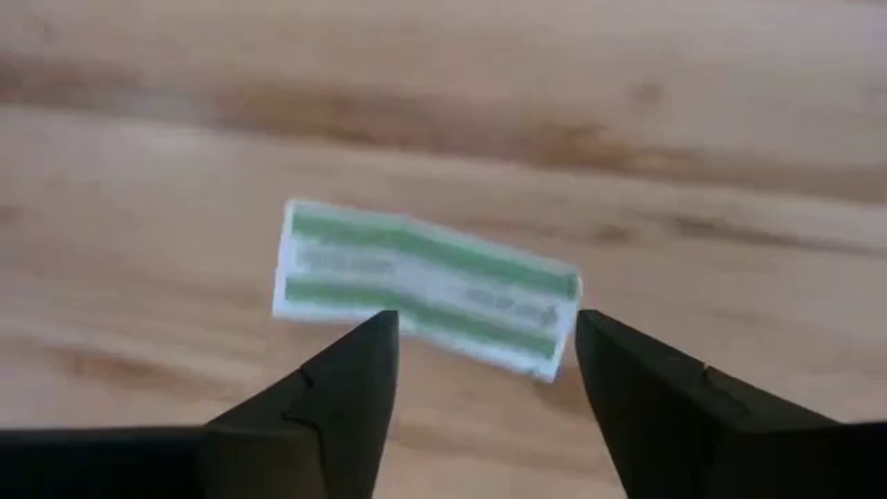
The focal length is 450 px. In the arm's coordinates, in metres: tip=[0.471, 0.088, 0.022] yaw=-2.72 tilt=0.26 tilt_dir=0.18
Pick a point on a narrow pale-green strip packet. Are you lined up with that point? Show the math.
Narrow pale-green strip packet: pixel (422, 283)
Where the gripper would land: (510, 285)
Offset right in the image ≈ -0.027 m
Offset up in the image ≈ -0.002 m
Image right, in the arm's axes = (cos(yaw), sin(yaw)) = (cos(-2.72), sin(-2.72)) = (-0.912, -0.409)
Image up, in the arm's axes = (-sin(yaw), cos(yaw)) = (0.409, -0.912)
Move = offset right · image right + offset up · image up = -0.027 · (-0.912, -0.409) + (-0.002) · (0.409, -0.912) = (0.024, 0.013) m
Target = tip + move = (0.471, 0.088) + (0.024, 0.013) = (0.495, 0.101) m
Distance to move = √(0.024² + 0.013²) = 0.027 m
Lined up (within 0.02 m)? 0.027 ≥ 0.02, so no
